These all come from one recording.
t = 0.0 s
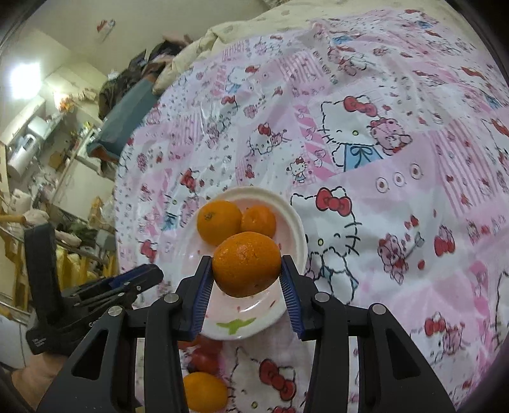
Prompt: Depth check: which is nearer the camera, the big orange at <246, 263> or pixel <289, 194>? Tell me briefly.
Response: That's the big orange at <246, 263>.

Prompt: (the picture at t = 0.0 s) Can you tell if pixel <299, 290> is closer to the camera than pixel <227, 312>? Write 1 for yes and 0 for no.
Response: 1

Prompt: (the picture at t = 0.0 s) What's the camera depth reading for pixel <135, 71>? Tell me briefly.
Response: Approximately 60.4 cm.

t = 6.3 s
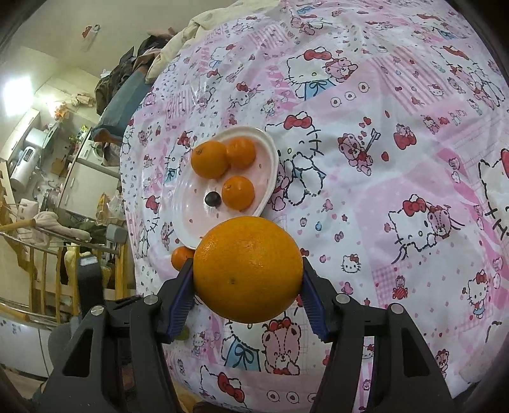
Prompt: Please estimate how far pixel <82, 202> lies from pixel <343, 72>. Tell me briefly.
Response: Straight line: 269.5 cm.

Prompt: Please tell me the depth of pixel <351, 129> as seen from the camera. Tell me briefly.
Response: The depth is 18.2 cm.

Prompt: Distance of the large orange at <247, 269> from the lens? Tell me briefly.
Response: It's roughly 9.2 cm from the lens.

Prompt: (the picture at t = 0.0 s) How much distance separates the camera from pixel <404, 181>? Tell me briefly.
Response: Close to 15.5 cm.

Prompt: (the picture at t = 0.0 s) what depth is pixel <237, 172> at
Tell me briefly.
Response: Pixel <237, 172> sits about 29.0 cm away.

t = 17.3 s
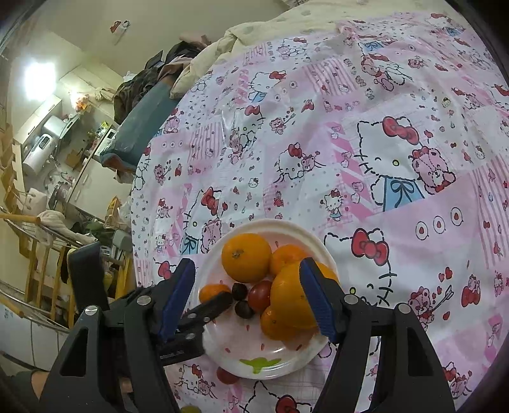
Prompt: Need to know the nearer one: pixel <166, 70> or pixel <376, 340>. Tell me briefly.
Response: Pixel <376, 340>, it seems.

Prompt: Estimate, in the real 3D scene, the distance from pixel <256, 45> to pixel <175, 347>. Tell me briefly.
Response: Around 74.2 cm, point to point.

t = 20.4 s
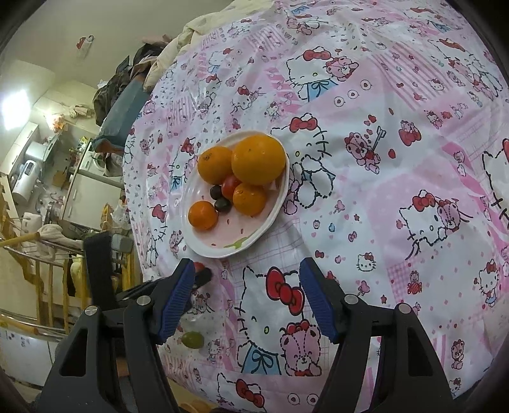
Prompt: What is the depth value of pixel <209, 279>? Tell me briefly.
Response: 24.2 cm or so.

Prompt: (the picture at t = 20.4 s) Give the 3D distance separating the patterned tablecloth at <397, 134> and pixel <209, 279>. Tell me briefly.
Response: ~28.9 cm

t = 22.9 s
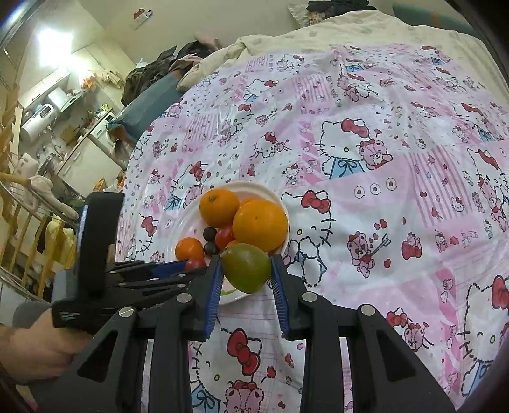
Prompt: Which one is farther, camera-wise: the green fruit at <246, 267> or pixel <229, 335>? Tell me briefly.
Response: Pixel <229, 335> is the farther one.

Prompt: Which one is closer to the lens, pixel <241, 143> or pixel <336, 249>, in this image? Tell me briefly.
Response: Pixel <336, 249>, it seems.

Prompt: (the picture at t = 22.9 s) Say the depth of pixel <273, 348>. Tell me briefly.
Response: Roughly 17.0 cm.

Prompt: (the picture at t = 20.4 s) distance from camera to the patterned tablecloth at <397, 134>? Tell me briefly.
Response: Roughly 15.5 cm from the viewpoint.

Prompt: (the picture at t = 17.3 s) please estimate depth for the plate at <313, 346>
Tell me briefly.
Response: Looks like 14.7 cm.

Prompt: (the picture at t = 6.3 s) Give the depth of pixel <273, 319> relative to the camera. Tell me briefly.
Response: Somewhere near 18.1 cm.

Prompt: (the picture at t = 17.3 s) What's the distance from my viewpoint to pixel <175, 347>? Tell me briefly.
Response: 10.8 cm from the camera.

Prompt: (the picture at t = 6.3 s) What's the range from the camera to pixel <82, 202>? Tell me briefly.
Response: It's roughly 180.2 cm from the lens.

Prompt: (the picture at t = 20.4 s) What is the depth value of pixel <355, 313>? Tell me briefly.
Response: Close to 6.4 cm.

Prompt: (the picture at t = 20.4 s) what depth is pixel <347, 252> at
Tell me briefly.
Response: Maybe 15.7 cm.

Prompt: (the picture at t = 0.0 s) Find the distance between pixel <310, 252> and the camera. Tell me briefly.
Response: Around 19.7 cm.

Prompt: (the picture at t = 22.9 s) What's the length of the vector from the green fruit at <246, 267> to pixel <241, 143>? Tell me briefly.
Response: About 32.0 cm apart.

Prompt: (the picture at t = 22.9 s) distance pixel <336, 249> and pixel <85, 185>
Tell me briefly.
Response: 264.5 cm or so.

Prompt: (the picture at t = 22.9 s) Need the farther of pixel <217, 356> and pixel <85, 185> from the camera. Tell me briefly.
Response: Pixel <85, 185>, by depth.

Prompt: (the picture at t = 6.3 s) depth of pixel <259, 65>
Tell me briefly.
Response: I'd estimate 32.0 cm.

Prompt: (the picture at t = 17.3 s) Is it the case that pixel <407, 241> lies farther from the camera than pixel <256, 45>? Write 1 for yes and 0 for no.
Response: 0

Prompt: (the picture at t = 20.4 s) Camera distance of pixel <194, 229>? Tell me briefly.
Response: 30.1 cm.

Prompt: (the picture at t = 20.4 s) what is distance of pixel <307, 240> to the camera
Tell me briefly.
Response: Somewhere near 18.5 cm.

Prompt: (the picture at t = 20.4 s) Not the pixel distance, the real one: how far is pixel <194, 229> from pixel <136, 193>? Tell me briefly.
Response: Around 31.5 cm.

